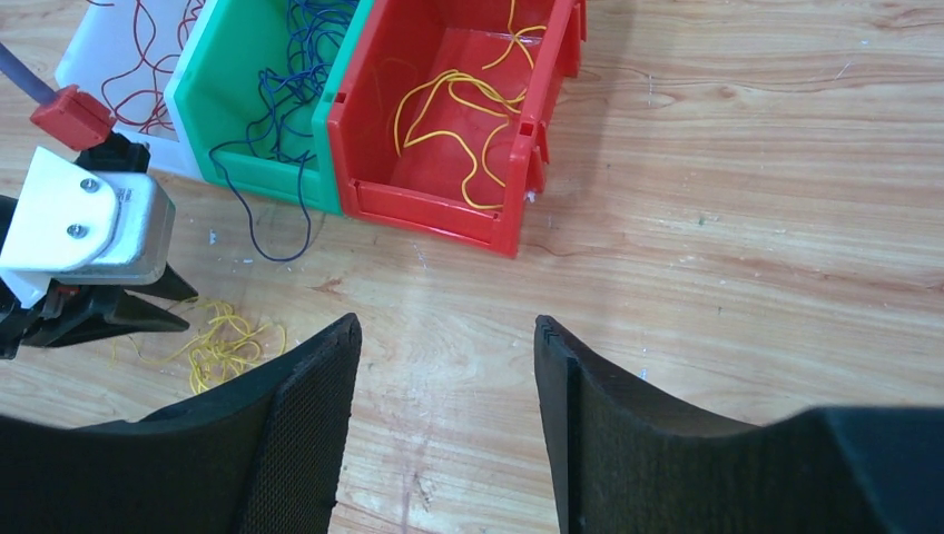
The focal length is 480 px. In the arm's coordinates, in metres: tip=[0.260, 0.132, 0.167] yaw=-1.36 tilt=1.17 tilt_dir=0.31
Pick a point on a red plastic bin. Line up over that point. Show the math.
Red plastic bin: at (428, 36)
Spot straight below the gripper: (519, 366)
Error right in the picture ≈ -0.054 m
Error up in the picture ≈ 0.230 m
Picture right, in the arm's axes = (cos(yaw), sin(yaw)) = (cos(-1.36), sin(-1.36)) = (0.209, -0.978)
Picture up, in the arm's axes = (-sin(yaw), cos(yaw)) = (0.978, 0.209)
Move = error right × picture right + error up × picture up = -0.054 × (0.209, -0.978) + 0.230 × (0.978, 0.209) = (0.214, 0.101) m
New position = tip + move = (0.260, 0.132) + (0.214, 0.101) = (0.474, 0.233) m
Length of the move = √(0.214² + 0.101²) = 0.237 m
Lined up to begin with (within 0.02 m)? 0.237 ≥ 0.02, so no
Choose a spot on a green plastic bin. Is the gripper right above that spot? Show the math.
Green plastic bin: at (241, 47)
Spot straight below the gripper: (519, 366)
Error right in the picture ≈ -0.185 m
Error up in the picture ≈ 0.223 m
Picture right, in the arm's axes = (cos(yaw), sin(yaw)) = (cos(-1.36), sin(-1.36)) = (0.209, -0.978)
Picture up, in the arm's axes = (-sin(yaw), cos(yaw)) = (0.978, 0.209)
Move = error right × picture right + error up × picture up = -0.185 × (0.209, -0.978) + 0.223 × (0.978, 0.209) = (0.179, 0.228) m
New position = tip + move = (0.260, 0.132) + (0.179, 0.228) = (0.439, 0.360) m
Length of the move = √(0.179² + 0.228²) = 0.290 m
Lined up (within 0.02 m)? 0.290 ≥ 0.02, so no
